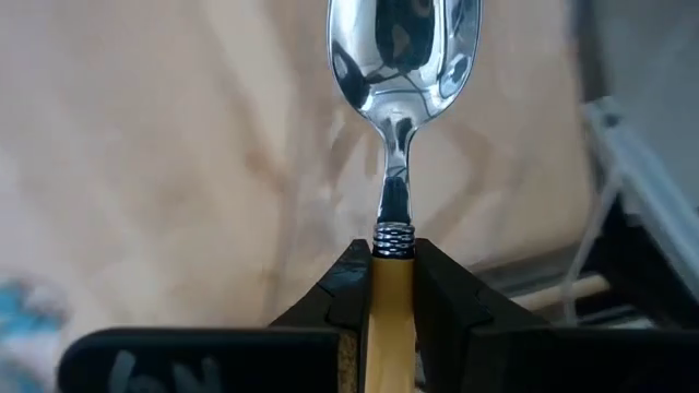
the wooden table seen at column 165, row 164 vs the spoon seen at column 403, row 66, which is further away
the wooden table
Work out how far the wooden table seen at column 165, row 164 is from point column 9, row 197. Roughly is fine.
~14 cm
Camera-to-point column 319, row 216 range? Roughly is fine.
~29 cm
